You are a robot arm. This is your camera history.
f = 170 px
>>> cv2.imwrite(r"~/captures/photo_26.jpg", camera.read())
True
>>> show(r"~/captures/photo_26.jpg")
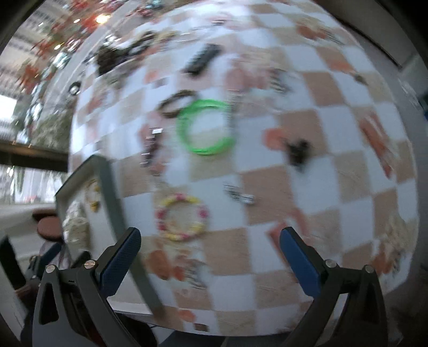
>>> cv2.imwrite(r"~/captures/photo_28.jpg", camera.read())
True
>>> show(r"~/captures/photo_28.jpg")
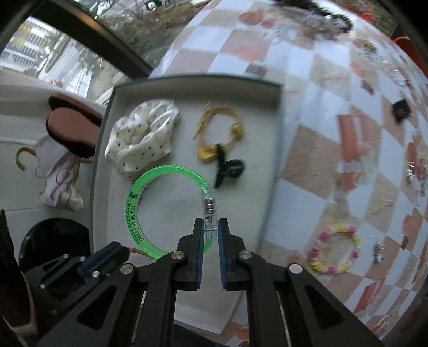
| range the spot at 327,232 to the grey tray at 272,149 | 11.2 centimetres |
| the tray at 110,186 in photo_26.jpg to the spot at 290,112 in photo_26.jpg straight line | 29.8 centimetres |
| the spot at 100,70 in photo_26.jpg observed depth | 27.0 centimetres |
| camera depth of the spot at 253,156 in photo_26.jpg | 19.5 centimetres |
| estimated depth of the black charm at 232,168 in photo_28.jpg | 15.1 centimetres |
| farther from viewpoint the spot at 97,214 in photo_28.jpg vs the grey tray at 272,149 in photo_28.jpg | the spot at 97,214 in photo_28.jpg |
